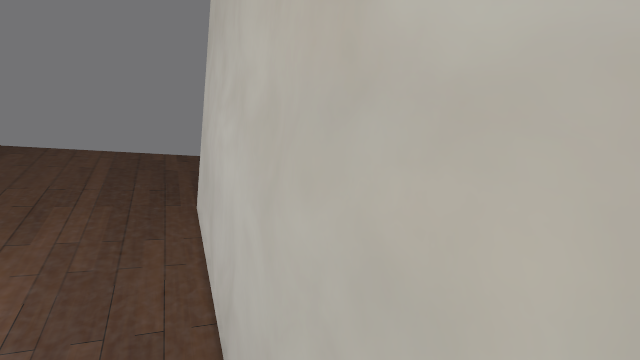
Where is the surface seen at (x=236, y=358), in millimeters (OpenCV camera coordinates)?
(-258, 551, 1061)

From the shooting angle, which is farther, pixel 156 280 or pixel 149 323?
pixel 156 280

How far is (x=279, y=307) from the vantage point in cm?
70.0

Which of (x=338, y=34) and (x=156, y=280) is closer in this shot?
(x=338, y=34)

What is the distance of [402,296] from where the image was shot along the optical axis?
349 millimetres

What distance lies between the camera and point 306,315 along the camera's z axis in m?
0.572

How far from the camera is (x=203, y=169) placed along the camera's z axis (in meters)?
2.037

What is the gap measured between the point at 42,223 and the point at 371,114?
216.4 cm

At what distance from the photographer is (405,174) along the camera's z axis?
35.0 cm

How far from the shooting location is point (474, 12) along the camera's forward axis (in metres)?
0.277

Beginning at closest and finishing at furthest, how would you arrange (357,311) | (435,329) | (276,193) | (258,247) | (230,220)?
(435,329)
(357,311)
(276,193)
(258,247)
(230,220)

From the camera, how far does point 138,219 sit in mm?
2082

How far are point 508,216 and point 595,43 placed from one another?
117 mm

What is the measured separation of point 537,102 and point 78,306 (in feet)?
5.551

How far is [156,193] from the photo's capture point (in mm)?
2459

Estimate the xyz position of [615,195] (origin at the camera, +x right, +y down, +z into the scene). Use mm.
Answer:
(162, 8, 188)

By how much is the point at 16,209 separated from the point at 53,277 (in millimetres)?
761

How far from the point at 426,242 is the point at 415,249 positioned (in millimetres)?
18

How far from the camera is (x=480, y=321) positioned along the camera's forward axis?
26.4 centimetres

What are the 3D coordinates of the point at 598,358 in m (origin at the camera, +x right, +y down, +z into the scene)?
(0.156, 0.100, 0.193)

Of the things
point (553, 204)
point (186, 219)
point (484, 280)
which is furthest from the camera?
point (186, 219)

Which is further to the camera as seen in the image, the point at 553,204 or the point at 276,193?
the point at 276,193

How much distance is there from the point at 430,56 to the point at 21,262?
196.8 cm
